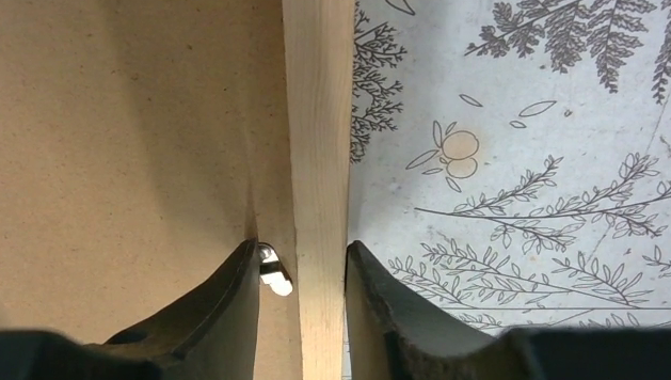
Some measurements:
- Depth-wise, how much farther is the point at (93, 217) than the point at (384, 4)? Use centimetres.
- about 3.0 centimeters
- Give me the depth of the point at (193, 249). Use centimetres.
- about 15.1 centimeters
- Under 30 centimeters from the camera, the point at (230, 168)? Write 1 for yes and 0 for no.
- 1
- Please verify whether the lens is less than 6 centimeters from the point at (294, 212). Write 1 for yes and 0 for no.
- 0
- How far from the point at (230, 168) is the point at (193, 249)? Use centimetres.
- about 3.7 centimeters
